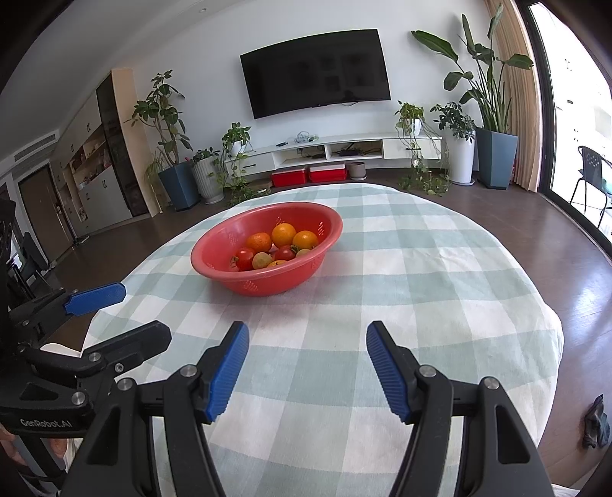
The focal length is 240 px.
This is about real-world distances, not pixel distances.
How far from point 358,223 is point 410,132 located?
1735 millimetres

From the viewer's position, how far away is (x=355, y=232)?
1.186ft

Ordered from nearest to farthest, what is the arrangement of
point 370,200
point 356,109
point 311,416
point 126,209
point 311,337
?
point 311,416 → point 311,337 → point 370,200 → point 356,109 → point 126,209

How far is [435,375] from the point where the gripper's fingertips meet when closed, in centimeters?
7.6

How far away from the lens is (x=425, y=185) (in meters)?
1.632

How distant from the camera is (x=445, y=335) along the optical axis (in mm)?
182

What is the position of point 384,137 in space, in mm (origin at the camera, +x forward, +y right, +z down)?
(1680, 649, -1076)

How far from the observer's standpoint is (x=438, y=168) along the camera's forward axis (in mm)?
1764

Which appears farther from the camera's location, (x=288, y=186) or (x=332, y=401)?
(x=288, y=186)

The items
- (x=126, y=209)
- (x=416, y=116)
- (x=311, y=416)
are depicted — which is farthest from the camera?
(x=126, y=209)

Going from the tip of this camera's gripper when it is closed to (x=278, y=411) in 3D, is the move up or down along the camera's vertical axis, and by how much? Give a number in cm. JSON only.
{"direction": "down", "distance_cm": 7.9}

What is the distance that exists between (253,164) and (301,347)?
7.108 feet

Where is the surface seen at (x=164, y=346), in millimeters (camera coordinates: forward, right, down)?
(109, -80, 45)

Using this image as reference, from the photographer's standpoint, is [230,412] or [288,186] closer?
[230,412]

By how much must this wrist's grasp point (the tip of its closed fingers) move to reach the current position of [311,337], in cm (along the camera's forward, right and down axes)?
(8.7, 0.3, 3.2)

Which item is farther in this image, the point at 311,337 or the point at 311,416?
the point at 311,337

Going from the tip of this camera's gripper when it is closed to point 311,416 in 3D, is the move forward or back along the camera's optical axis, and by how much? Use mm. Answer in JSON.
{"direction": "forward", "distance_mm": 24}

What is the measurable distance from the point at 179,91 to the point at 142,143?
89.6cm

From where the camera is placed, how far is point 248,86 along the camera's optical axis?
1.764 m

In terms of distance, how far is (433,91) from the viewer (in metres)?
1.479

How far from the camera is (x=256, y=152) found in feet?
6.656

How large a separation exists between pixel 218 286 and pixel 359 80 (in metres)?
2.215

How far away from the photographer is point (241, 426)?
0.493 feet

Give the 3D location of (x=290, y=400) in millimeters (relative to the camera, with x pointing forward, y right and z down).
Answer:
(167, -13, 109)

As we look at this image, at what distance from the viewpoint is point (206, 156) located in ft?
6.808

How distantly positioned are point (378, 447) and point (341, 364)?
8.0 cm

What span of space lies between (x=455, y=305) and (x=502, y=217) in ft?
5.323
